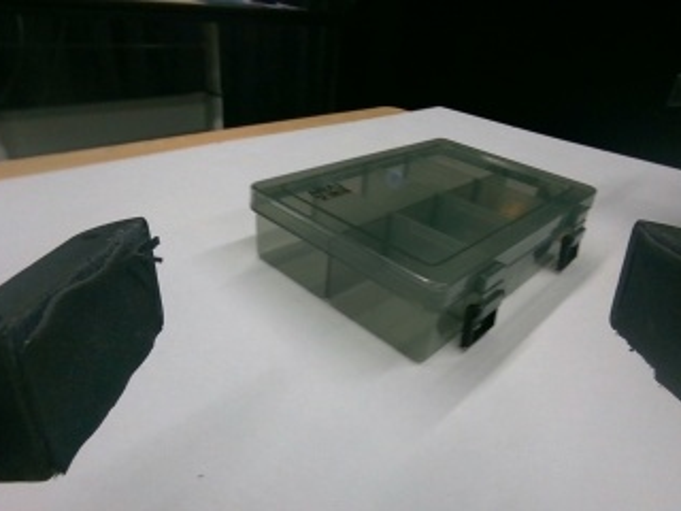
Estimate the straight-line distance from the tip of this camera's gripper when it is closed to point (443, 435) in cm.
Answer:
10.3

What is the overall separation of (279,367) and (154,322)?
128 millimetres

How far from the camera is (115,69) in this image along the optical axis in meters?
1.759

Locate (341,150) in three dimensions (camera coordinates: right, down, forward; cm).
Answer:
(0.1, -11.3, 49.4)

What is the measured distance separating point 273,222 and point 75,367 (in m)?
0.194

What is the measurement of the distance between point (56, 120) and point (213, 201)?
1561 millimetres

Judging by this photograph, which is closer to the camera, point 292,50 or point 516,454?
point 516,454

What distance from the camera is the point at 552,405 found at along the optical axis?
0.658 ft

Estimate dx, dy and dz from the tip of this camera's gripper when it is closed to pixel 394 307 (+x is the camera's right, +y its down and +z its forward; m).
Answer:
(0.012, 0.022, 0.104)

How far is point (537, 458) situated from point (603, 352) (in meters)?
0.089

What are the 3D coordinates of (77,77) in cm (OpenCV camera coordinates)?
(-95.4, -64.6, 169.4)

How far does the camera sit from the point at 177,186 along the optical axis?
372 mm

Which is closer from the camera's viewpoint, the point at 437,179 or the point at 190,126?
the point at 437,179

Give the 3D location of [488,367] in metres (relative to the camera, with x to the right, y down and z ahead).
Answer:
(0.071, 0.053, 0.219)

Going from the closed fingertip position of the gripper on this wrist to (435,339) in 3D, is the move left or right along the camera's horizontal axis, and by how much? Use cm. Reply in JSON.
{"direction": "right", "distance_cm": 3.1}

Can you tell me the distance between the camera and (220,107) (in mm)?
1950

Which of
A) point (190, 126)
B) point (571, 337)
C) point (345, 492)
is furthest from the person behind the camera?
point (190, 126)

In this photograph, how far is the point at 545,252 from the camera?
28.5 centimetres

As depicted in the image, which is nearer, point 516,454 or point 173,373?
point 516,454

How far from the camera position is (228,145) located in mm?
469

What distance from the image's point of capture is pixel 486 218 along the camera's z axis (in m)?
0.273

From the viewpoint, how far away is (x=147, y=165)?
15.90 inches

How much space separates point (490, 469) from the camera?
0.170m

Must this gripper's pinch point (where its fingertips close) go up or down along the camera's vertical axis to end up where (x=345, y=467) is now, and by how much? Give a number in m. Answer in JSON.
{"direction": "down", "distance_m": 0.075}

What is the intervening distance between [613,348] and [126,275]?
24.5 centimetres

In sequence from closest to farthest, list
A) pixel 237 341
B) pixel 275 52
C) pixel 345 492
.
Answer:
pixel 345 492 → pixel 237 341 → pixel 275 52

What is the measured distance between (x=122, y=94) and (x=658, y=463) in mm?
2013
